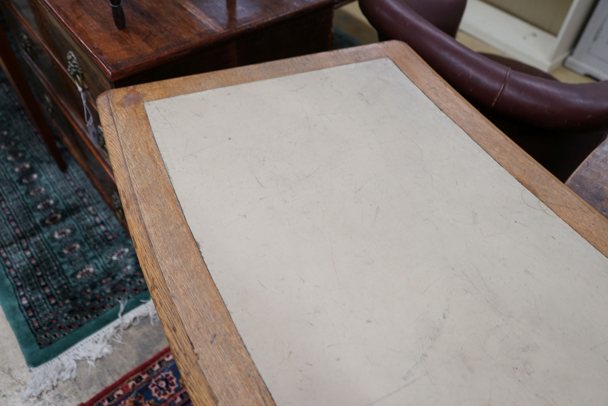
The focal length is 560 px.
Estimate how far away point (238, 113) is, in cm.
83.3
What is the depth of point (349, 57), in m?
0.938
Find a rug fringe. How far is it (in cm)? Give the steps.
Location: (86, 350)
Edge pixels: (23, 394), (153, 303)
Size in the image = √((153 - 23)² + (394 - 303)²) = 159 px
True size ≈ 32.9 cm
Depth = focal length · true size / size in the image = 560 · 32.9 / 159 = 115.9 cm
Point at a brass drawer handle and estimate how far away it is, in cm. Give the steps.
Location: (75, 70)
Edge pixels: (69, 50), (81, 88)
Size in the image = √((81 - 69)² + (88 - 50)²) = 40 px
True size ≈ 7.4 cm
Depth = focal length · true size / size in the image = 560 · 7.4 / 40 = 103.6 cm
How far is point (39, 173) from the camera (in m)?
1.522
